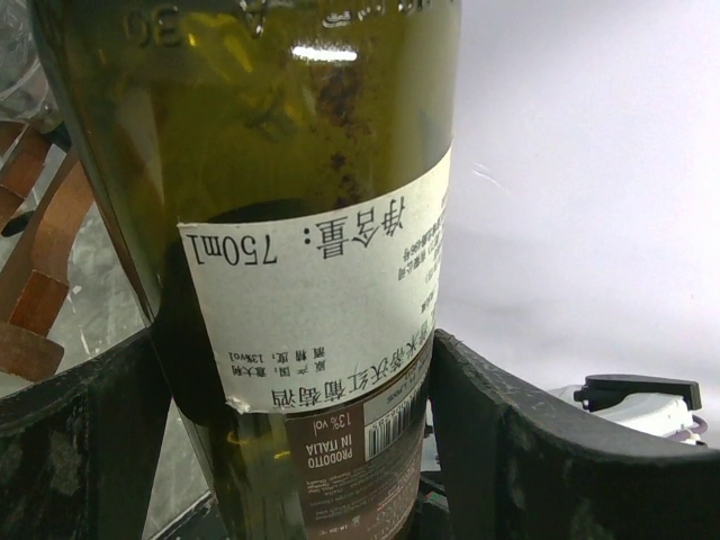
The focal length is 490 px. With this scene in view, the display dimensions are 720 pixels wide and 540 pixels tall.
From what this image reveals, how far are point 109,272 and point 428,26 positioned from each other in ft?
1.522

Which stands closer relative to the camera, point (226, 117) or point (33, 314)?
point (226, 117)

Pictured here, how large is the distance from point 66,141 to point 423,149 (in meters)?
0.291

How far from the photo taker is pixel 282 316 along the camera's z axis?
0.279ft

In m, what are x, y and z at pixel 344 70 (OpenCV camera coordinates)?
(-0.002, -0.028, 0.068)

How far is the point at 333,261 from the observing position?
0.268 feet

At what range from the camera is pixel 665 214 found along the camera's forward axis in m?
0.753

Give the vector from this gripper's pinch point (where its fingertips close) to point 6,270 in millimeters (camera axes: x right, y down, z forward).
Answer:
(-122, -18, 32)

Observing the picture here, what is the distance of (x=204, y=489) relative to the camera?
52.2cm

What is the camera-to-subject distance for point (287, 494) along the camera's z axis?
116 mm

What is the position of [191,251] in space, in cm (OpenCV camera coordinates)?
(-2.8, -0.3, 7.9)

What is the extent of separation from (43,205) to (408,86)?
0.187 metres

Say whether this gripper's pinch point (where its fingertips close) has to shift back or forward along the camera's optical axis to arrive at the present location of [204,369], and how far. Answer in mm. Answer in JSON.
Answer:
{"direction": "back", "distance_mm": 52}

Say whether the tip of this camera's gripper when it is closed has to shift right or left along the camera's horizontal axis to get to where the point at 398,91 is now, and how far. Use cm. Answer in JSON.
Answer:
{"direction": "right", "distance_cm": 2.3}

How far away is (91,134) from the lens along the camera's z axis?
7.3 cm

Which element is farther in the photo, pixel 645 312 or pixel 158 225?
pixel 645 312

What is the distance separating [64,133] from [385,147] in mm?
289

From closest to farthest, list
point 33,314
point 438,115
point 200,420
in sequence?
1. point 438,115
2. point 200,420
3. point 33,314

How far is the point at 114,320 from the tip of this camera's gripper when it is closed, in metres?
0.382

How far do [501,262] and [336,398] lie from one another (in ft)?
2.737

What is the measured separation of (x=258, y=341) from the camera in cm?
8.8

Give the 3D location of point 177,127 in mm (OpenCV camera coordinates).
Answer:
(-26, -20, 67)

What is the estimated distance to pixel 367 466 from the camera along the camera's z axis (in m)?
0.116

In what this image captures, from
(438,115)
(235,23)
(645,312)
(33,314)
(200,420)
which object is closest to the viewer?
(235,23)

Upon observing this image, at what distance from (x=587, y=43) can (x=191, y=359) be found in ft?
2.711

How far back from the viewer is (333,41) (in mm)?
65
